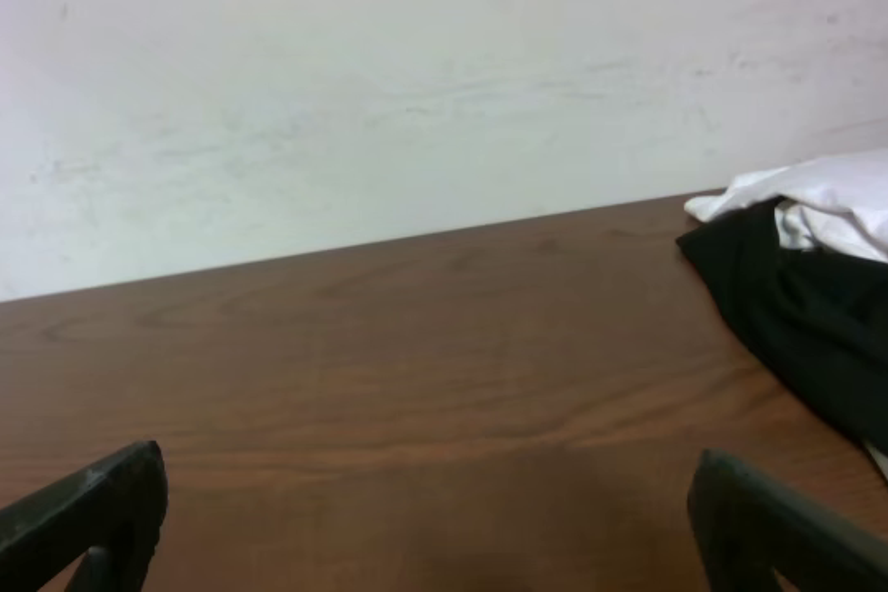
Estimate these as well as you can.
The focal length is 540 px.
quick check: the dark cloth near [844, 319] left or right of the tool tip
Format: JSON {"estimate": "right"}
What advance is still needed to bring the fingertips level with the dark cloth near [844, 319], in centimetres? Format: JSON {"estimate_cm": 19.8}
